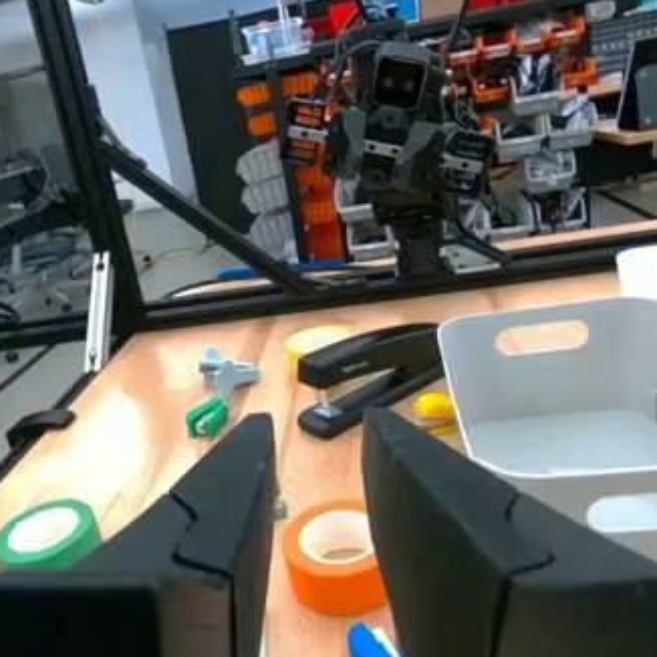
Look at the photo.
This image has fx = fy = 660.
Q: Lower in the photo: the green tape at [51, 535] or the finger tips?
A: the green tape at [51, 535]
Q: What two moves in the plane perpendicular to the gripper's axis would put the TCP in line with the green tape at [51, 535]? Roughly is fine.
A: left: 5 inches, down: 8 inches
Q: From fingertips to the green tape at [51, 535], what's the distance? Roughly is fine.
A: 13 inches
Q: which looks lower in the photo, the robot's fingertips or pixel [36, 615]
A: pixel [36, 615]
